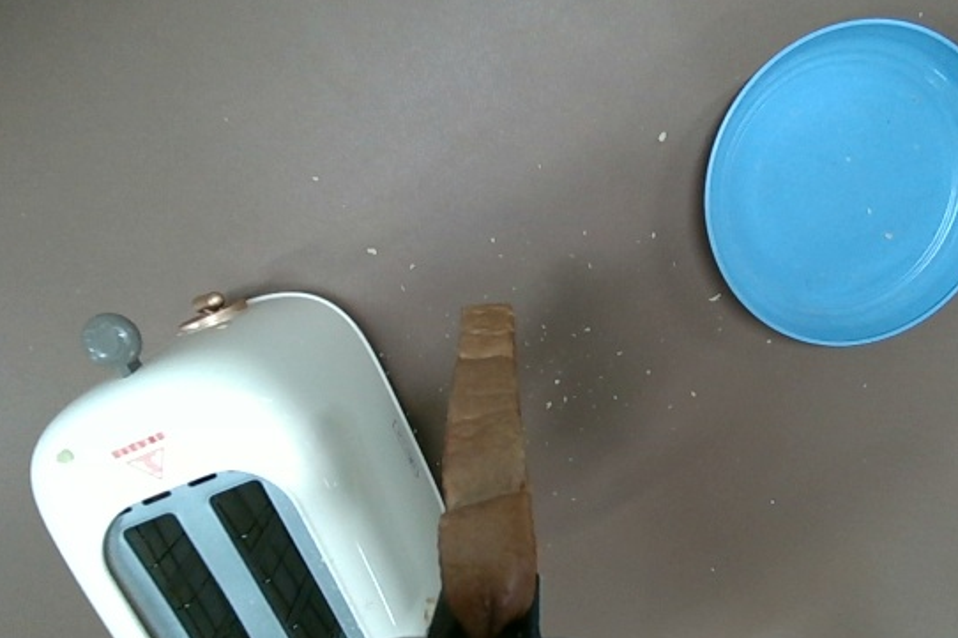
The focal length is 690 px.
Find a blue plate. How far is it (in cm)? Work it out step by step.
Position in the image: (858, 170)
Endpoints: (857, 22), (857, 343)
Size in pixels = 343 - 22 = 321 px
Actual size ~ 19.9 cm
Distance from the camera = focal length * actual size / size in pixels = 690 * 19.9 / 321 = 42.8 cm
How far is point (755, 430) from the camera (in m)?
0.49
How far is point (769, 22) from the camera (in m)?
0.42
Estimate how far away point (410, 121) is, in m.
0.42
